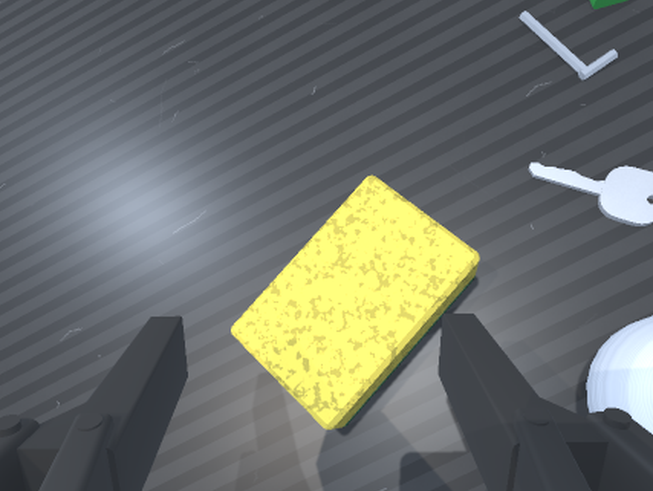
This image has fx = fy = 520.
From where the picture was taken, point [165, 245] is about 26 cm away.
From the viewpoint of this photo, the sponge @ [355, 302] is 20 cm away.
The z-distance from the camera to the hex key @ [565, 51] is 24 cm.
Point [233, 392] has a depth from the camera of 23 cm.
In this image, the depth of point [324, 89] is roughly 26 cm.
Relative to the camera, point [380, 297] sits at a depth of 19 cm.
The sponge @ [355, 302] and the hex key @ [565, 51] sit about 15 cm from each other.
